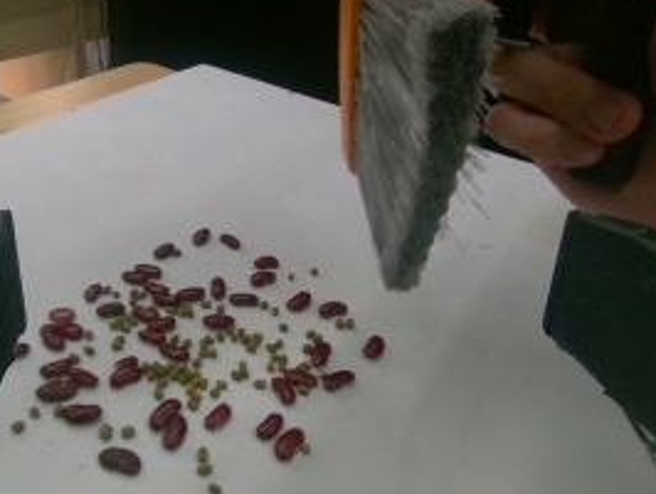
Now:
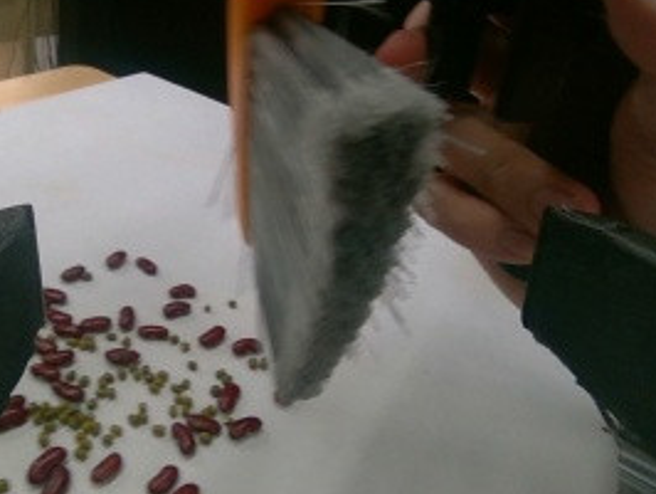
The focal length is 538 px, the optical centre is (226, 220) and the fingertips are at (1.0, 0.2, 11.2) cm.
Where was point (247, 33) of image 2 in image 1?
out of view
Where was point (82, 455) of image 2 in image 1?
[194, 406]
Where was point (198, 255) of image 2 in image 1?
[276, 229]
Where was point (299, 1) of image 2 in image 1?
out of view
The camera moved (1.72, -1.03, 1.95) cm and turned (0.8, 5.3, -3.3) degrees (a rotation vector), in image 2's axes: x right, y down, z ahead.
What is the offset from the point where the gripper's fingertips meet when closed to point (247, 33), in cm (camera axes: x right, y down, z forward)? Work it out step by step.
In image 1: out of view, so can't triangulate
Depth by eye ≈ 11.9 cm
Right of the camera = (x − centre x) × depth / focal length = (247 − 226) × 11.9 / 538 = 0.5 cm
Down from the camera = (y − centre y) × depth / focal length = (33 − 220) × 11.9 / 538 = -4.1 cm
From the fingertips = (right, down, depth) − fingertips = (0.5, -4.1, 11.9) − (1.0, 0.2, 11.2) = (-0.5, -4.3, 0.7) cm
Between the fingers? no
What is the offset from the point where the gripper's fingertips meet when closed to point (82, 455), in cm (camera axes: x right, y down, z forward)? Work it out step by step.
In image 1: (194, 406)
Lens distortion: small
Without the rotation = (194, 406) rotated by (-0.8, -5.3, 3.3) degrees = (132, 413)
Disparity in x = 132 − 82 = 50 px
Pixels from centre = 132 − 226 = -94 px
Depth = (focal length × move right − pixels from centre × move ahead) / disparity = (538 × 1.72 − (-94) × 1.95) / 50 = (925.36 − (-183.3)) / 50 = 1108.66 / 50 = 22.2 cm
Right of the camera = (x − centre x) × depth / focal length = (82 − 226) × 22.2 / 538 = -5.9 cm
Down from the camera = (y − centre y) × depth / focal length = (455 − 220) × 22.2 / 538 = 9.7 cm
From the fingertips = (right, down, depth) − fingertips = (-5.9, 9.7, 22.2) − (1.0, 0.2, 11.2) = (-6.9, 9.5, 11.0) cm
Between the fingers? no
